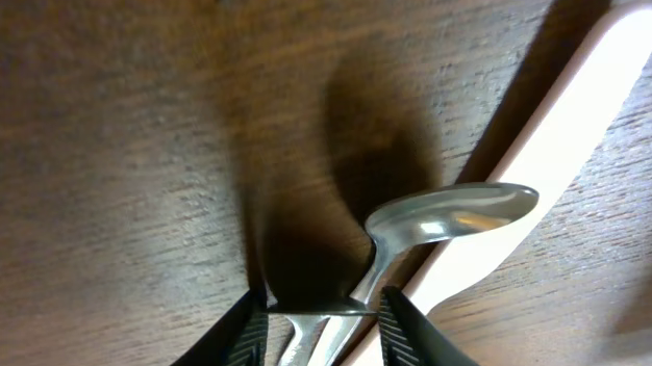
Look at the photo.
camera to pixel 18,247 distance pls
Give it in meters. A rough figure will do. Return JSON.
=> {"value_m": 0.08}
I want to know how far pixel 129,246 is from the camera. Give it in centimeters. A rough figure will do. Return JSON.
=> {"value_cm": 8}
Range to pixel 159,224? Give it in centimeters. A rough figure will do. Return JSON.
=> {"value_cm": 8}
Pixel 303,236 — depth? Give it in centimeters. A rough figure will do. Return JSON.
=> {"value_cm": 9}
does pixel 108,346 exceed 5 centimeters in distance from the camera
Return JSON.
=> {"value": true}
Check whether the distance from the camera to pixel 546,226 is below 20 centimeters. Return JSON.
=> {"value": true}
